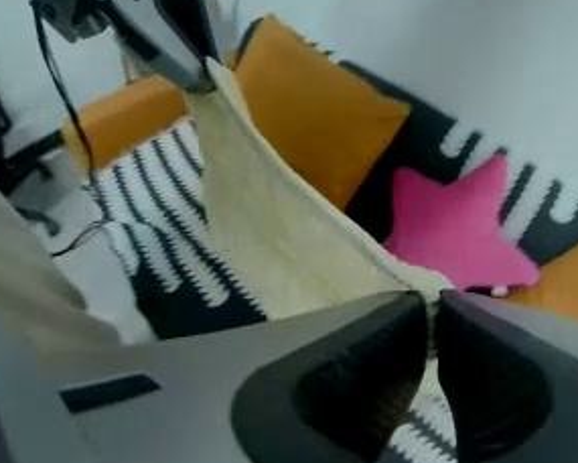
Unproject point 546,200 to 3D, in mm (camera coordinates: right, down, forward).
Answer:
(499, -34, 472)

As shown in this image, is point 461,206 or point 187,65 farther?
point 461,206

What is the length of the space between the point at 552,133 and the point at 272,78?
0.685 meters

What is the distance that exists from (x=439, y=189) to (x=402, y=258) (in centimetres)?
16.4

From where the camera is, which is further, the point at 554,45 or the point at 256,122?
the point at 256,122

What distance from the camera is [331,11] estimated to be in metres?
0.702

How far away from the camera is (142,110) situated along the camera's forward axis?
95.4cm

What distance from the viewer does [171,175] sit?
3.034ft

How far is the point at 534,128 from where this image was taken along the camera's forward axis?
17.65 inches

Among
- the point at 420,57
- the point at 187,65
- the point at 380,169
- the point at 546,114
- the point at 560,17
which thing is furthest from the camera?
the point at 380,169

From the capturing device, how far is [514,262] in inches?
18.85

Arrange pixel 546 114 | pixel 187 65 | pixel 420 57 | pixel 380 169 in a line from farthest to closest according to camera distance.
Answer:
pixel 380 169 → pixel 420 57 → pixel 546 114 → pixel 187 65

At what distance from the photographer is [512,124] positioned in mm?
485

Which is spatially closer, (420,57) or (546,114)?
(546,114)

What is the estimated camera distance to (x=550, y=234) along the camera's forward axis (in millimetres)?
479

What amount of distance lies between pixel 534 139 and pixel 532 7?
27.3cm

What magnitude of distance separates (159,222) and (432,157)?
2.278 feet

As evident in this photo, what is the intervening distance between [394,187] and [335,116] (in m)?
0.212

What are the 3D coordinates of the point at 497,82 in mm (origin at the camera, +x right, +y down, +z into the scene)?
(392, -282, 454)

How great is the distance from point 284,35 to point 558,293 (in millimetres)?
898

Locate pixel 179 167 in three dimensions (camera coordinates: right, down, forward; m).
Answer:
(-0.320, -0.169, 0.939)

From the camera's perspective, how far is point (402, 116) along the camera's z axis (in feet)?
1.941

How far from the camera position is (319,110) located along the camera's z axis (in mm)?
681
